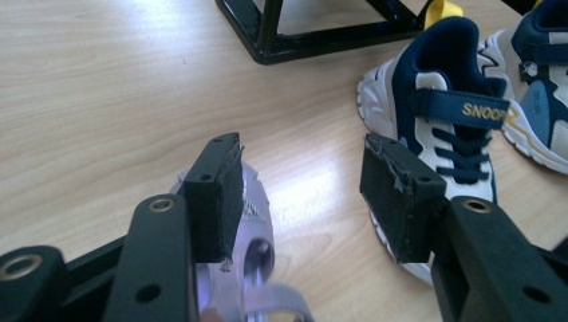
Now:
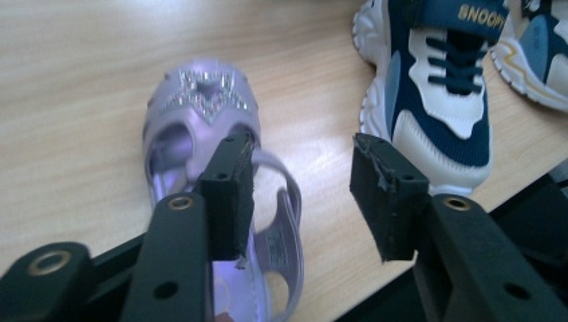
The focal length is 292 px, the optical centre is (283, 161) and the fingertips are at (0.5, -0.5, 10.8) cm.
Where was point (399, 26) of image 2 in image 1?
[405, 112]
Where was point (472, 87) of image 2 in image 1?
[479, 176]
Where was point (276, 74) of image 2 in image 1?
[285, 154]
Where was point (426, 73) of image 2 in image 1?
[434, 163]
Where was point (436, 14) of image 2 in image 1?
[440, 110]
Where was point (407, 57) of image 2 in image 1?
[414, 144]
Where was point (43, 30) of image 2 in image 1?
[61, 125]
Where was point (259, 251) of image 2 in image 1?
out of view
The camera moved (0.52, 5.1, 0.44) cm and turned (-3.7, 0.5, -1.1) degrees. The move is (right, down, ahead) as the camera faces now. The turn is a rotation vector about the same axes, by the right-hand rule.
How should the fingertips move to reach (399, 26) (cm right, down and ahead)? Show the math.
Match in image 1: (405, 112)
Lens distortion: small
Corrected for the turn = (405, 112) rotated by (3.7, -0.5, 1.1) degrees = (405, 95)
Shift in y = 95 - 26 = 69 px
Pixels from centre = 95 - 161 = -66 px
Depth = (focal length × move down - pixels from centre × move ahead) / shift = (292 × 5.1 - (-66) × 0.44) / 69 = (1489.2 - (-29.04)) / 69 = 1518.24 / 69 = 22.0 cm
Right of the camera = (x - centre x) × depth / focal length = (399 - 283) × 22.0 / 292 = 8.7 cm
Down from the camera = (y - centre y) × depth / focal length = (26 - 161) × 22.0 / 292 = -10.2 cm
Offset = (right, down, depth) - fingertips = (8.7, -10.2, 22.0) - (0.5, -0.5, 10.8) = (8.2, -9.7, 11.2) cm
Is that point where the fingertips would close? no
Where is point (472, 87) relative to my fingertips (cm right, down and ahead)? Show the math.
Match in image 1: (479, 176)
Lens distortion: small
Corrected for the turn = (479, 176) rotated by (3.7, -0.5, 1.1) degrees = (475, 161)
Shift in y = 161 - 87 = 74 px
Pixels from centre = 161 - 161 = 0 px
Depth = (focal length × move down - pixels from centre × move ahead) / shift = (292 × 5.1 - 0 × 0.44) / 74 = (1489.2 - 0) / 74 = 1489.2 / 74 = 20.1 cm
Right of the camera = (x - centre x) × depth / focal length = (472 - 283) × 20.1 / 292 = 13.0 cm
Down from the camera = (y - centre y) × depth / focal length = (87 - 161) × 20.1 / 292 = -5.1 cm
Offset = (right, down, depth) - fingertips = (13.0, -5.1, 20.1) - (0.5, -0.5, 10.8) = (12.5, -4.6, 9.3) cm
Is that point where the fingertips would close? no
